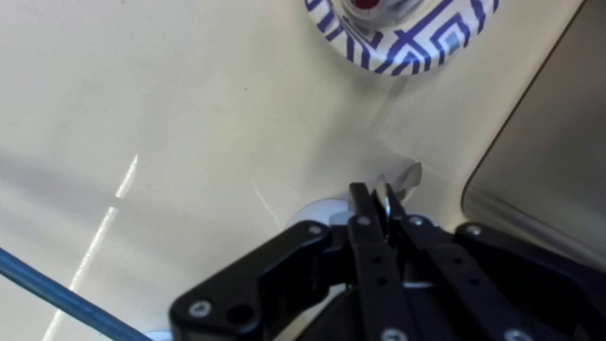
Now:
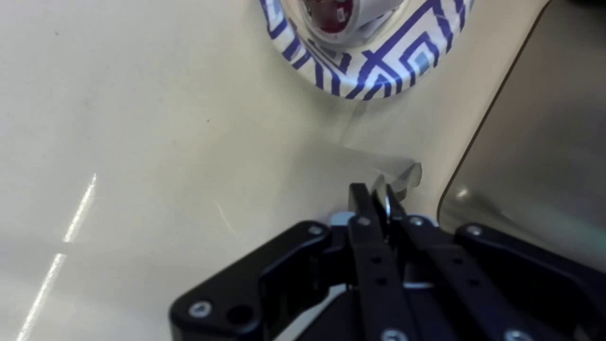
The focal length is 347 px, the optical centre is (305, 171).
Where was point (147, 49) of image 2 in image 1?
[196, 21]
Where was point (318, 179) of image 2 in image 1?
[346, 154]
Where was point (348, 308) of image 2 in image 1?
on the gripper
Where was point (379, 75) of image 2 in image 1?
[409, 52]
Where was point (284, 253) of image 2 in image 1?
on the gripper
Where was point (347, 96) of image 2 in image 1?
[376, 70]
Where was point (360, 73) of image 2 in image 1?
[390, 49]
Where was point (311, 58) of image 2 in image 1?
[344, 32]
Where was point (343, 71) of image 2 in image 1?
[374, 46]
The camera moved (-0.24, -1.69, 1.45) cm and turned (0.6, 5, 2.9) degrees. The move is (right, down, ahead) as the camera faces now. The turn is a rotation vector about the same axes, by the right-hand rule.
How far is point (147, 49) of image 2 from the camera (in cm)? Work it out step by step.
Same point in image 1: (196, 21)
Lens distortion: small
Corrected for the turn = (196, 21) rotated by (-0.6, -5, -2.9) degrees = (155, 27)
Parallax in y = 27 − 49 = -22 px
Pixels from centre = 27 − 171 = -144 px
Depth = (focal length × move down − pixels from centre × move ahead) / parallax = (347 × (-1.69) − (-144) × 1.45) / (-22) = (-586.43 − (-208.8)) / (-22) = -377.63 / (-22) = 17.2 cm
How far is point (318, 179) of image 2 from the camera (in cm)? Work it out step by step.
Same point in image 1: (346, 154)
Lens distortion: small
Corrected for the turn = (346, 154) rotated by (-0.6, -5, -2.9) degrees = (315, 156)
Parallax in y = 156 − 179 = -23 px
Pixels from centre = 156 − 171 = -15 px
Depth = (focal length × move down − pixels from centre × move ahead) / parallax = (347 × (-1.69) − (-15) × 1.45) / (-23) = (-586.43 − (-21.75)) / (-23) = -564.68 / (-23) = 24.6 cm
